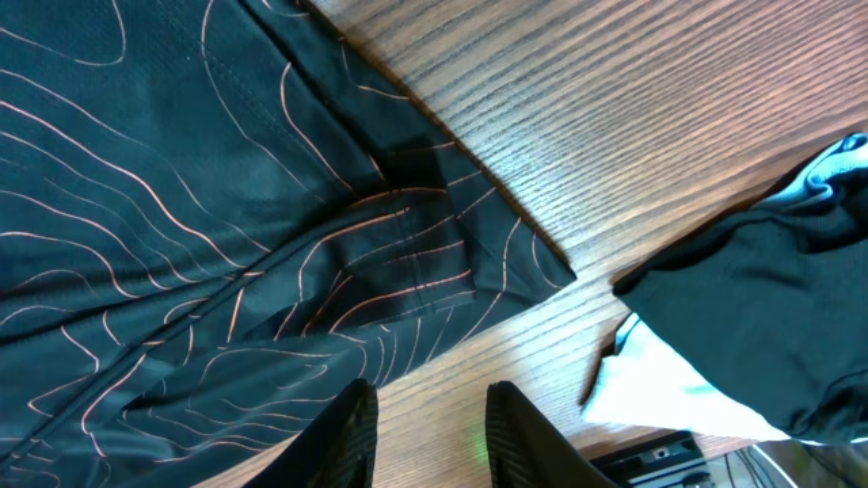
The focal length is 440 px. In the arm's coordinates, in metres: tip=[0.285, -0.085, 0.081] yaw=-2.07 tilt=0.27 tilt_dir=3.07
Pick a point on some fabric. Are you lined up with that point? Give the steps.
Fabric: pixel (263, 241)
Going straight down, the gripper lands at: (406, 205)
Error right in the picture ≈ -0.054 m
Error up in the picture ≈ -0.016 m
Picture right, in the arm's axes = (cos(yaw), sin(yaw)) = (cos(-2.07), sin(-2.07)) = (-0.479, -0.878)
Picture up, in the arm's axes = (-sin(yaw), cos(yaw)) = (0.878, -0.479)
Move = error right × picture right + error up × picture up = -0.054 × (-0.479, -0.878) + (-0.016) × (0.878, -0.479) = (0.012, 0.055) m
New position = tip + move = (0.285, -0.085) + (0.012, 0.055) = (0.297, -0.030) m
Distance to move = √(0.012² + 0.055²) = 0.056 m
Lined up (within 0.02 m)? 0.056 ≥ 0.02, so no
